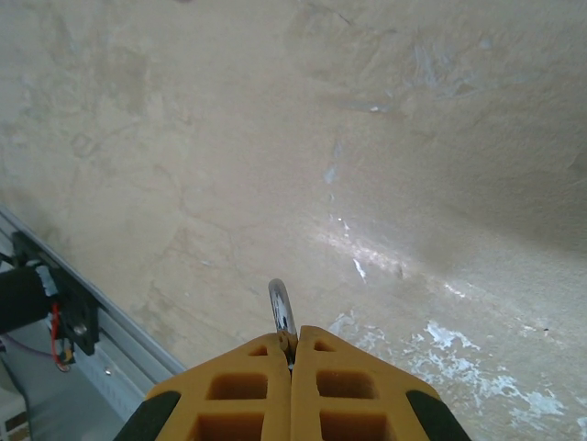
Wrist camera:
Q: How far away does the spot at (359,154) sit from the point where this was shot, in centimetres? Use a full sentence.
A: The z-distance from the camera to the spot at (359,154) is 15.1 cm.
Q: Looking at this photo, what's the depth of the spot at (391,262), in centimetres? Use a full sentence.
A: Measured from the camera, the spot at (391,262) is 15.3 cm away.
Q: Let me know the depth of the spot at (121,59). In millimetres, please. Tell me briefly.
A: The spot at (121,59) sits 242 mm from the camera.
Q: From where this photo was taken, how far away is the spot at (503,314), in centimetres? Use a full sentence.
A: The estimated depth of the spot at (503,314) from the camera is 13.0 cm.
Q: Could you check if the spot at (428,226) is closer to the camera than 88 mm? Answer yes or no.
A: no
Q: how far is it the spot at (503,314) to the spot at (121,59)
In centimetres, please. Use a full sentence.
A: A straight line from the spot at (503,314) to the spot at (121,59) would be 26.4 cm long.
